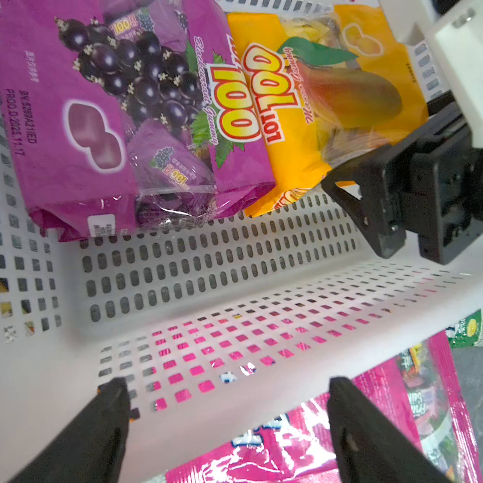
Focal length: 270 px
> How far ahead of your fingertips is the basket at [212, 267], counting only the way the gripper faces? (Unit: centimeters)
Approximately 12.1 centimeters.
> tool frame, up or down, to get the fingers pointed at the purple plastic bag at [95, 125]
Up.
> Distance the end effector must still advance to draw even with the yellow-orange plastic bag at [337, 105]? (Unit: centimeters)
Approximately 15.0 centimeters.
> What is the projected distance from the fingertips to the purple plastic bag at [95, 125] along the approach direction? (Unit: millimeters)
Approximately 93 millimeters.
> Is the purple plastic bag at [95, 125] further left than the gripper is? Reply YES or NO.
YES.
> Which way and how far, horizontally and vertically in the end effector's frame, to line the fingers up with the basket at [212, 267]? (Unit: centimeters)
Left 1.0 centimeters / down 2.9 centimeters.
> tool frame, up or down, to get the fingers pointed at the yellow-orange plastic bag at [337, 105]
Up.
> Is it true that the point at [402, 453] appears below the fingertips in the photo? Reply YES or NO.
YES.
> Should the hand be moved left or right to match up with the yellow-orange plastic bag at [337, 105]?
Right.
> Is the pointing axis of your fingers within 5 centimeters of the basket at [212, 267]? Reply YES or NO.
YES.
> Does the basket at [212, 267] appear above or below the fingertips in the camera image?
Above.
